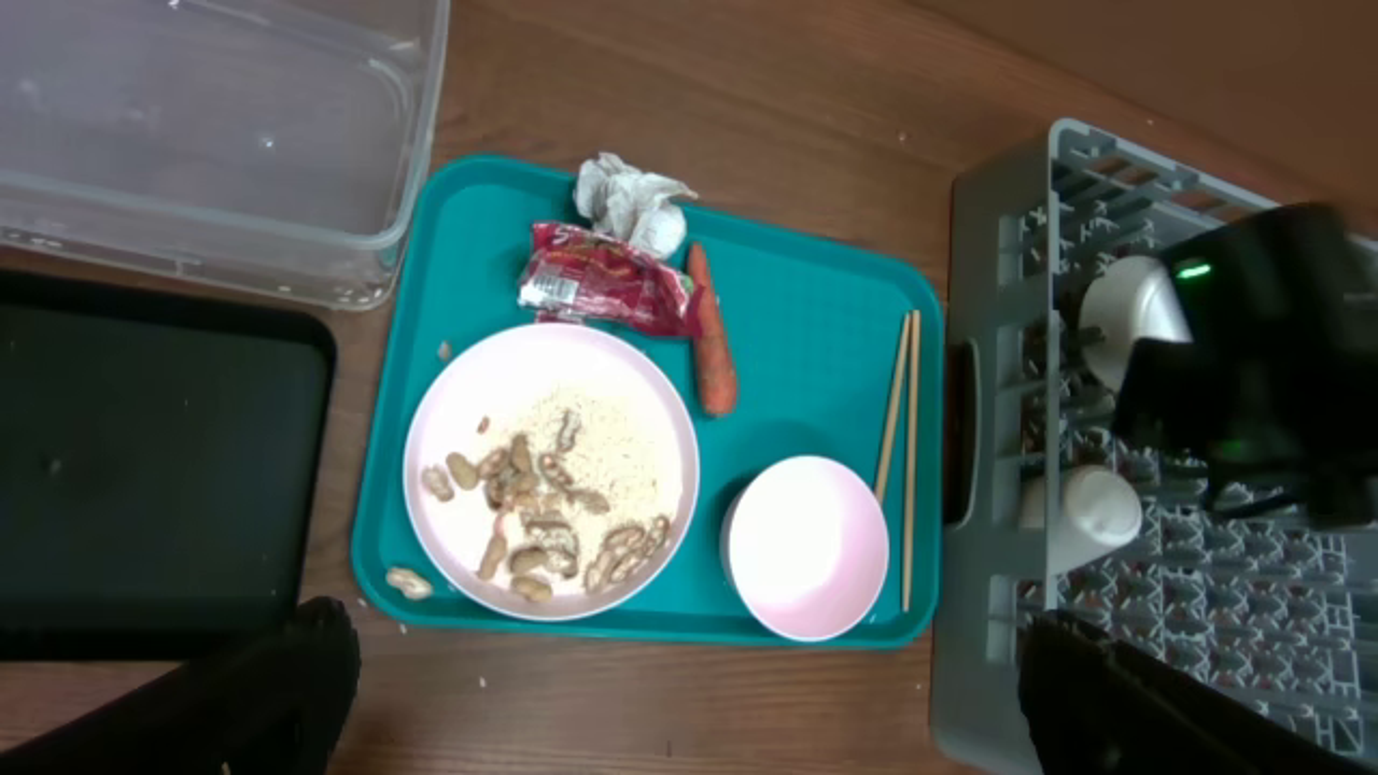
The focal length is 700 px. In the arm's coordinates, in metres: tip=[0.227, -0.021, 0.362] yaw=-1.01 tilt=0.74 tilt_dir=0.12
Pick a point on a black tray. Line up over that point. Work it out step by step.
Black tray: at (164, 388)
Where the gripper would land: (473, 553)
Offset right in the picture ≈ -0.175 m
Offset up in the picture ≈ 0.090 m
Picture right, in the arm's axes = (cos(yaw), sin(yaw)) = (cos(-1.01), sin(-1.01)) = (0.532, -0.847)
Picture up, in the arm's axes = (-sin(yaw), cos(yaw)) = (0.847, 0.532)
Move = offset right × picture right + offset up × picture up = -0.175 × (0.532, -0.847) + 0.090 × (0.847, 0.532) = (-0.017, 0.196) m
Goal = tip + move = (0.227, -0.021) + (-0.017, 0.196) = (0.210, 0.175) m
Distance to move = √((-0.017)² + 0.196²) = 0.197 m
Lined up before moving (within 0.02 m)? 0.197 ≥ 0.02, so no
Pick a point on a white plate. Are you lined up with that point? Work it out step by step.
White plate: at (489, 384)
Where the gripper would land: (473, 553)
Offset right in the picture ≈ 0.002 m
Offset up in the picture ≈ 0.105 m
Picture right, in the arm's axes = (cos(yaw), sin(yaw)) = (cos(-1.01), sin(-1.01)) = (0.532, -0.847)
Picture up, in the arm's axes = (-sin(yaw), cos(yaw)) = (0.847, 0.532)
Move = offset right × picture right + offset up × picture up = 0.002 × (0.532, -0.847) + 0.105 × (0.847, 0.532) = (0.090, 0.054) m
Goal = tip + move = (0.227, -0.021) + (0.090, 0.054) = (0.317, 0.033) m
Distance to move = √(0.090² + 0.054²) = 0.105 m
Lined up (within 0.02 m)? 0.105 ≥ 0.02, so no
